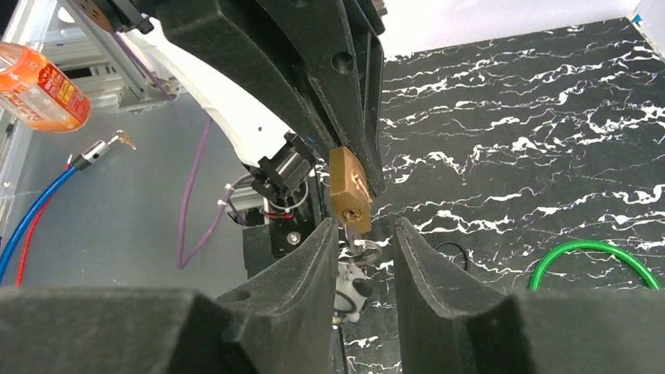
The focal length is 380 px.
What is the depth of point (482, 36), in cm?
77.5
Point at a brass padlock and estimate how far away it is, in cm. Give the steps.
Position in the image: (352, 199)
Edges: (336, 148), (361, 233)
Span in pixels = √((361 - 336)² + (233 - 148)²) = 89 px
Physical span ≈ 3.8 cm
Depth = focal length × physical span / span in pixels = 380 × 3.8 / 89 = 16.2 cm
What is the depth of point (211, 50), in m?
0.122
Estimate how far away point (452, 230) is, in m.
0.574
